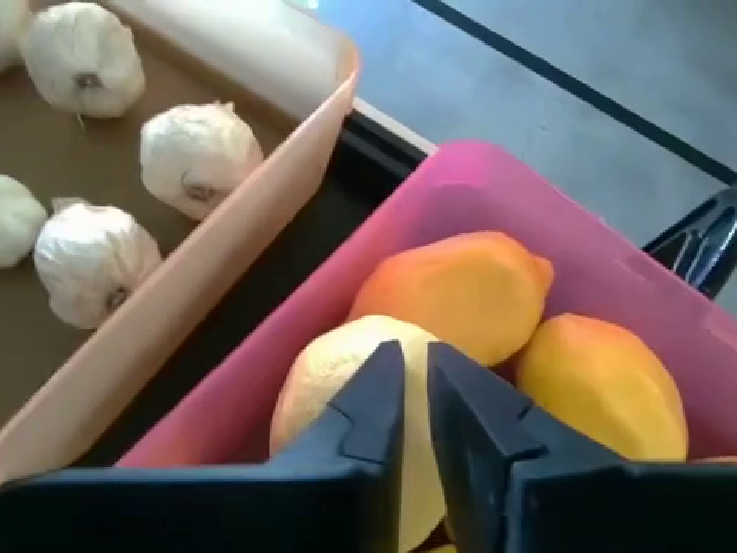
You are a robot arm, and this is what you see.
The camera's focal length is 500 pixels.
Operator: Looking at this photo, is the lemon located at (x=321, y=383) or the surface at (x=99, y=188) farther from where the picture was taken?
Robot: The surface at (x=99, y=188).
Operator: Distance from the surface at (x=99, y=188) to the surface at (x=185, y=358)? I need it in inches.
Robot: 3.4 inches.
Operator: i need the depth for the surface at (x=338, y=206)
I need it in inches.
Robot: 9.2 inches.
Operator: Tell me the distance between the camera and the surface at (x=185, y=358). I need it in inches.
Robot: 7.6 inches.
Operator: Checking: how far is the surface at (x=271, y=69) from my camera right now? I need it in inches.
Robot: 8.5 inches.
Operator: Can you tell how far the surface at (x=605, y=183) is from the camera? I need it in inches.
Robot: 54.5 inches.
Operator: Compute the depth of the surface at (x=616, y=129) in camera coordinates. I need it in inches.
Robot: 58.7 inches.
